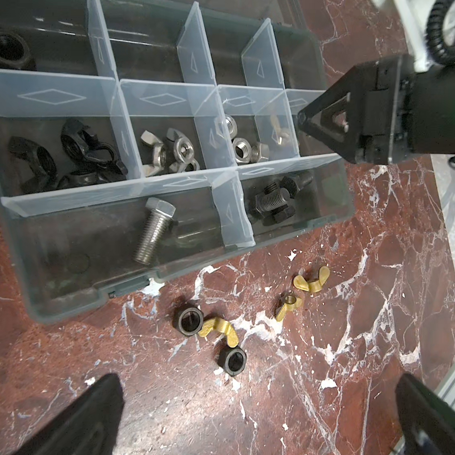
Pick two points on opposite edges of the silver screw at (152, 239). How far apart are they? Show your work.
Actual size: about 5.1 cm
Edges: (146, 265), (162, 200)
Apparent size = sqrt((162 - 146)^2 + (265 - 200)^2) = 67 px
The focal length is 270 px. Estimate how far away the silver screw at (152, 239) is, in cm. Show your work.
Depth = focal length * actual size / apparent size = 270 * 5.1 / 67 = 20.6 cm
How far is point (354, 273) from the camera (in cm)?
38.3
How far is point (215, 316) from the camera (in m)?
0.26
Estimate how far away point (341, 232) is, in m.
0.37
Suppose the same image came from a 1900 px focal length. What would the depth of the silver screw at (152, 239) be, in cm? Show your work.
Depth = focal length * actual size / apparent size = 1900 * 5.1 / 67 = 144.6 cm
